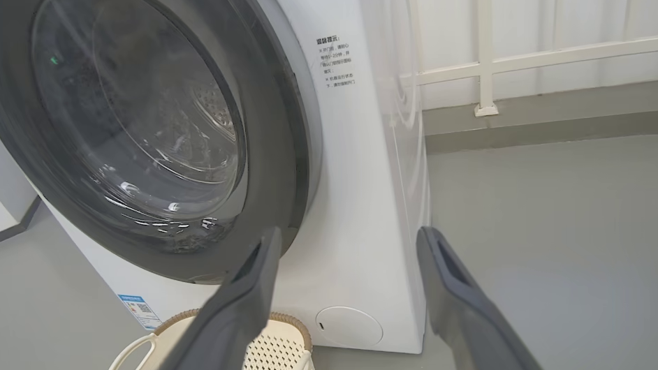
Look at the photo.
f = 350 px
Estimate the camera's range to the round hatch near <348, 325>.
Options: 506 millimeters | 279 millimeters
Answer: 506 millimeters
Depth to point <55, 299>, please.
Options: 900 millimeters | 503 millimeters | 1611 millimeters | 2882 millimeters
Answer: 900 millimeters
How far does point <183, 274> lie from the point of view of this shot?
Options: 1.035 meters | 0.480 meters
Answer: 0.480 meters
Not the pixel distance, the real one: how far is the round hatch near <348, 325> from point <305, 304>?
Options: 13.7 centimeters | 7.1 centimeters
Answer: 7.1 centimeters
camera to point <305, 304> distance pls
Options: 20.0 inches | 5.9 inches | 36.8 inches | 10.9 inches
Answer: 20.0 inches
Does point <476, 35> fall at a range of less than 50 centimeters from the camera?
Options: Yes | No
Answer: No
